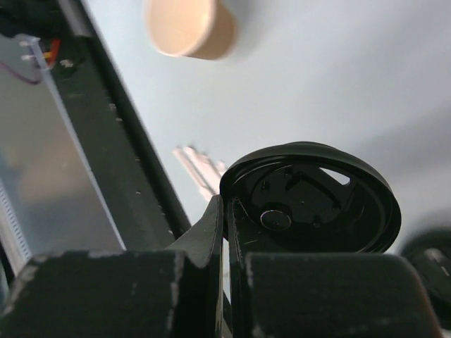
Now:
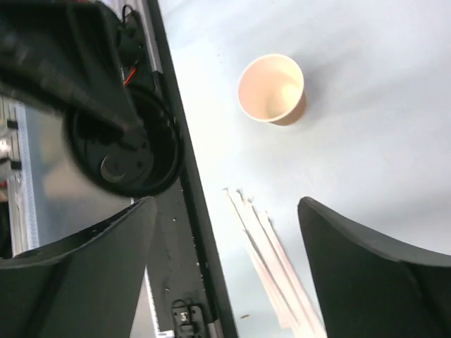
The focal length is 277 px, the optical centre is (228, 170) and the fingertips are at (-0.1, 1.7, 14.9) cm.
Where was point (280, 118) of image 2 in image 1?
[195, 47]
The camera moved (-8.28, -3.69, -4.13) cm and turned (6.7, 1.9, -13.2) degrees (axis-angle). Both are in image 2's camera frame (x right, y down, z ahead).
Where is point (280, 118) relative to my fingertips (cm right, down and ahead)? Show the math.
Same point in image 1: (195, 47)
Lens distortion: small
With the camera's turn undone = (195, 47) rotated by (-6.7, -1.9, 13.2) degrees = (212, 78)
Shift in x = 212 − 280 = -68 px
Pixels from centre = 212 − 228 = -16 px
Depth = (focal length × move right − pixels from centre × move ahead) ÷ shift = (277 × (-8.28) − (-16) × (-4.13)) ÷ (-68) = (-2293.56 − 66.08) ÷ (-68) = -2359.64 ÷ (-68) = 34.7 cm
Right of the camera = (x − centre x) × depth ÷ focal length = (280 − 228) × 34.7 ÷ 277 = 6.5 cm
Down from the camera = (y − centre y) × depth ÷ focal length = (118 − 170) × 34.7 ÷ 277 = -6.5 cm
From the fingertips = (right, down, depth) − fingertips = (6.5, -6.5, 34.7) − (-0.1, 1.7, 14.9) = (6.6, -8.2, 19.8) cm
Between the fingers? no
